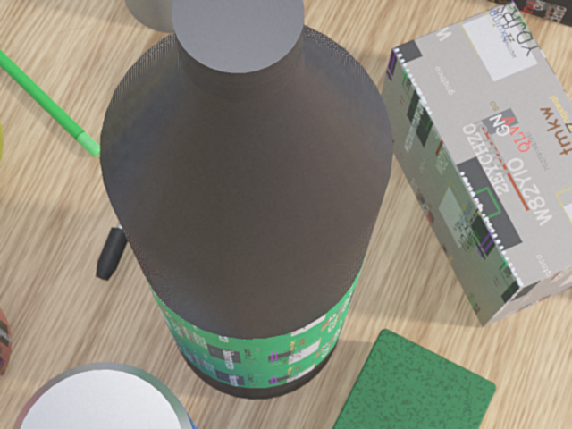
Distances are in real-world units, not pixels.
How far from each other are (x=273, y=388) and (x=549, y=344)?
0.148m

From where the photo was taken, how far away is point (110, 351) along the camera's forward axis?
51.8cm

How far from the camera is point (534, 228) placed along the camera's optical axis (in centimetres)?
45.4

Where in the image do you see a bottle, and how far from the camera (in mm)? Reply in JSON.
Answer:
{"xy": [248, 188], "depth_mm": 265}

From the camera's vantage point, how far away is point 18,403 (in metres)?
0.510

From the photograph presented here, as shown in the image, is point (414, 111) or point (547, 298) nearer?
point (414, 111)

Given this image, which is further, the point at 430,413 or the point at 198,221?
the point at 430,413

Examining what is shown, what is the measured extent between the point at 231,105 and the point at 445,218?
0.934ft

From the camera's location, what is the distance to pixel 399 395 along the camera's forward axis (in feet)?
1.564

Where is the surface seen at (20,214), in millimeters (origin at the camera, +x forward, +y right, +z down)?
(541, -141, 0)

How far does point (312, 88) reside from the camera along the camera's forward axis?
10.15 inches

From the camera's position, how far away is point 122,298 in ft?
1.729

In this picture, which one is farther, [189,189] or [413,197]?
[413,197]

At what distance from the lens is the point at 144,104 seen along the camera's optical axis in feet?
0.896

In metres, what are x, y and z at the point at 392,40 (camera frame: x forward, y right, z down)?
(0.576, 0.060, -0.098)

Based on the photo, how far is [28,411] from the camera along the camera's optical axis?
400mm

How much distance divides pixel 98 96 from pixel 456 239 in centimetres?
21.1
